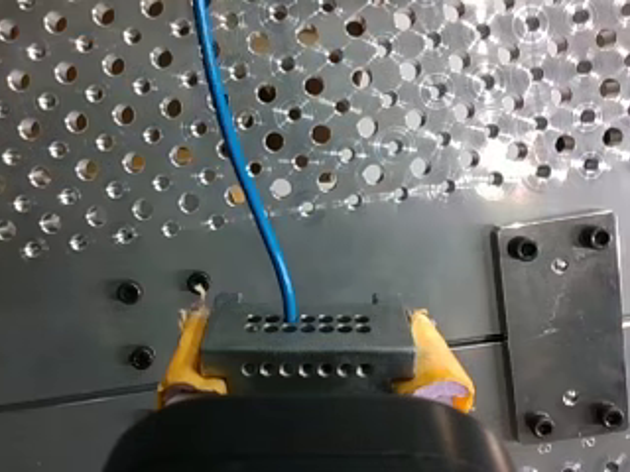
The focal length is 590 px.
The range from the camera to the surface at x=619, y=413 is 262 mm.
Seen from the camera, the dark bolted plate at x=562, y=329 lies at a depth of 261 mm.
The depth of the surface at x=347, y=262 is 259 mm.
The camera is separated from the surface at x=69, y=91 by 245 mm.
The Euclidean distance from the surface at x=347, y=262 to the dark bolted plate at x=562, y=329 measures 98 mm.
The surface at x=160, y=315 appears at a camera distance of 260 mm.
